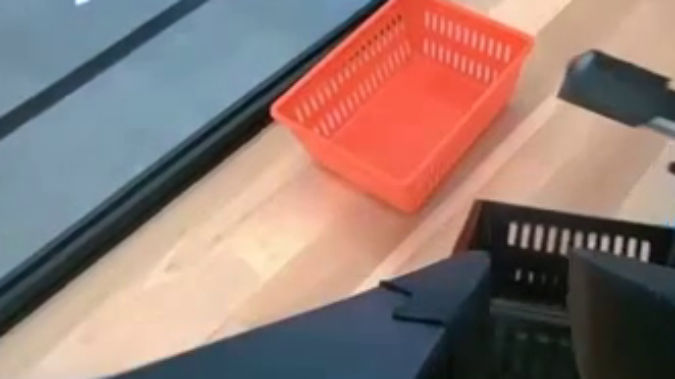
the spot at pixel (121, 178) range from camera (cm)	167
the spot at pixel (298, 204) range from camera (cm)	46
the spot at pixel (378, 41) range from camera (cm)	49
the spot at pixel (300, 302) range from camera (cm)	42
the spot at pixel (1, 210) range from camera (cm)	167
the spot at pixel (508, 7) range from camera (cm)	55
